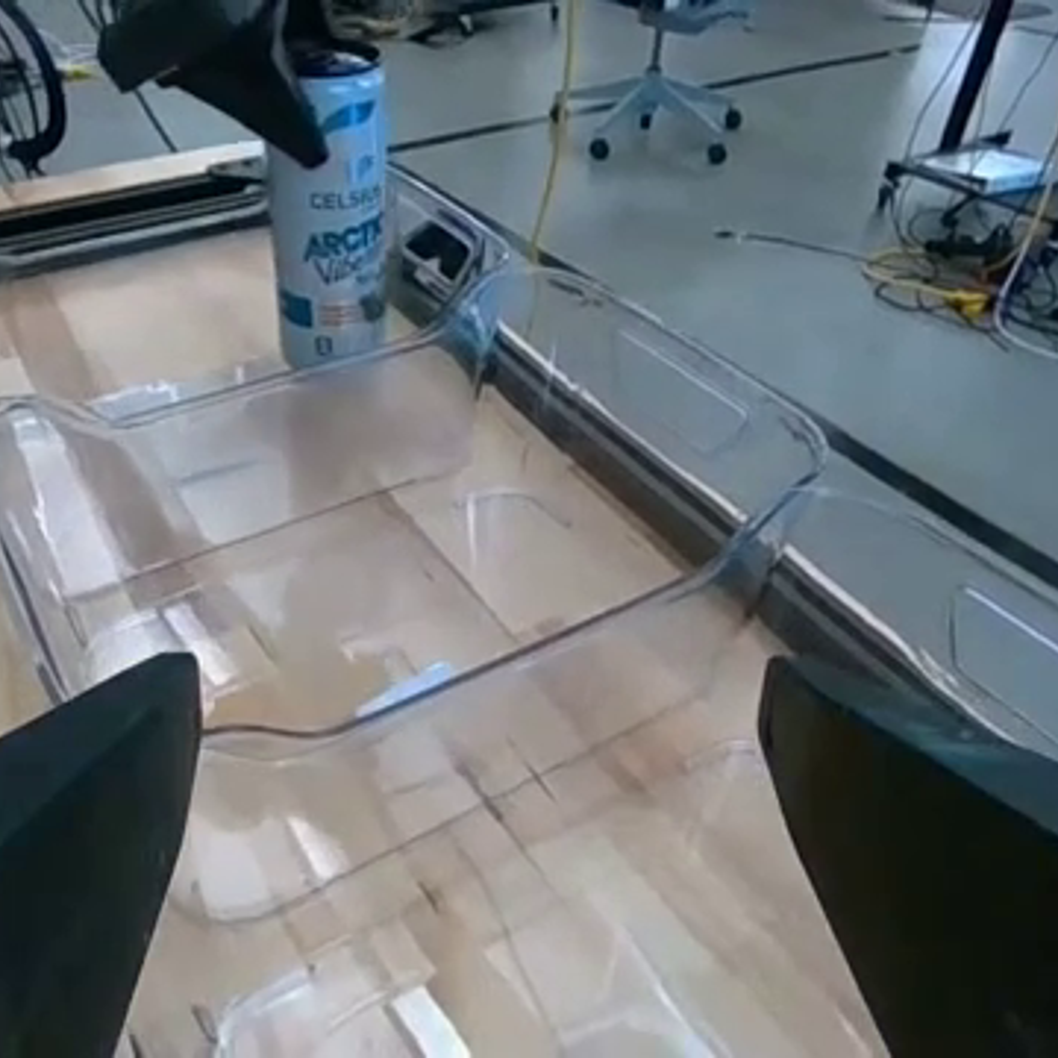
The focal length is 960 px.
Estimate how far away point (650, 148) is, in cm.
342.7
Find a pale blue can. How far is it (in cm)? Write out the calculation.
Position in the image: (330, 204)
Opposite edges: (271, 207), (383, 207)
Span in the image = 383 − 271 = 112 px
True span ≈ 5.4 cm
Distance from the camera = focal length × true span / span in the image = 960 × 5.4 / 112 = 46.3 cm
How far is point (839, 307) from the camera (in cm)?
249.5
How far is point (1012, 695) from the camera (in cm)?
30.9
